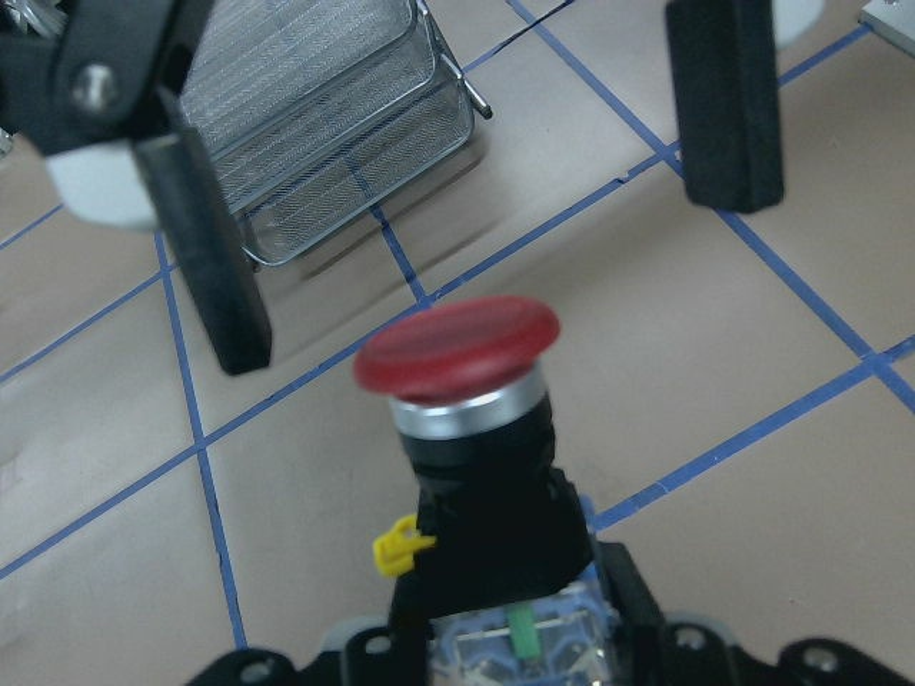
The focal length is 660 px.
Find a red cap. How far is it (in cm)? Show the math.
Position in the image: (449, 353)
Opposite edges: (358, 380), (558, 323)
Apparent size = √((558 - 358)² + (380 - 323)²) = 208 px
Actual size ≈ 3.7 cm
Depth = focal length × actual size / apparent size = 660 × 3.7 / 208 = 11.7 cm
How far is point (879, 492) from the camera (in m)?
0.39
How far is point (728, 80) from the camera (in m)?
0.11
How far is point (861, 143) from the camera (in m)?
0.49
